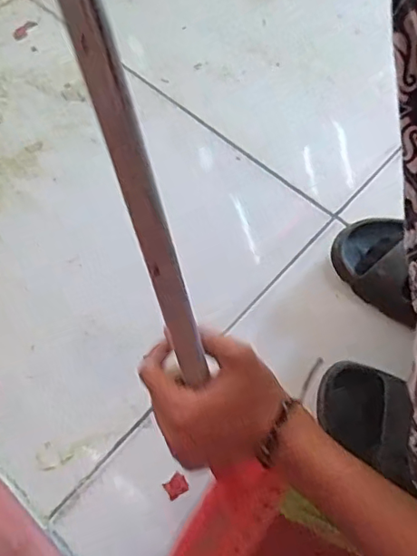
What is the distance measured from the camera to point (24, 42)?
0.769 m

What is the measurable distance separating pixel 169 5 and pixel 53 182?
1.184 ft

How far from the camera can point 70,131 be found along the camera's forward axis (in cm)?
69.7

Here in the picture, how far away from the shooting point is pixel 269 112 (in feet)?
2.410

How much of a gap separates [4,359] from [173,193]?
32.0cm

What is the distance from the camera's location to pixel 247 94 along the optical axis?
0.740 m

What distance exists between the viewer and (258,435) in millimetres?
369

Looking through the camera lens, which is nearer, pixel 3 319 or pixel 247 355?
pixel 247 355

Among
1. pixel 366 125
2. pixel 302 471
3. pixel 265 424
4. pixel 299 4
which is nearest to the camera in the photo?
pixel 265 424

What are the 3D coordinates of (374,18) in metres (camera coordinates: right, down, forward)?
(0.250, -0.391, 0.794)

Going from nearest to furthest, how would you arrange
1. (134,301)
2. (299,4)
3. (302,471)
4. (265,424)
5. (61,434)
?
(265,424)
(302,471)
(61,434)
(134,301)
(299,4)

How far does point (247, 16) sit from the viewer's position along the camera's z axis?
2.603 ft

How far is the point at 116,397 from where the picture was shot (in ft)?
1.831

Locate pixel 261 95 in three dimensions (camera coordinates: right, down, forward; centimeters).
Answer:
(7.5, -25.8, 74.4)

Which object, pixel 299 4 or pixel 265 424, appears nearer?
pixel 265 424

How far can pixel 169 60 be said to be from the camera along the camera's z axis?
0.752 m

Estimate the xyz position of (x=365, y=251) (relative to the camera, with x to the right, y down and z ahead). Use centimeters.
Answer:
(17.8, -3.0, 60.0)

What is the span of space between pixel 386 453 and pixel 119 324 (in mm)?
305

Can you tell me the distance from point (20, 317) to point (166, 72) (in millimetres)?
402

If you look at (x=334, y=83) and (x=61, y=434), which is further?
(x=334, y=83)

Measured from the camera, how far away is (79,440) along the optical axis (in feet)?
1.741

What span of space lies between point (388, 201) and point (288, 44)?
0.969 ft

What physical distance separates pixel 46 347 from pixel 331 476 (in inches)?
13.19
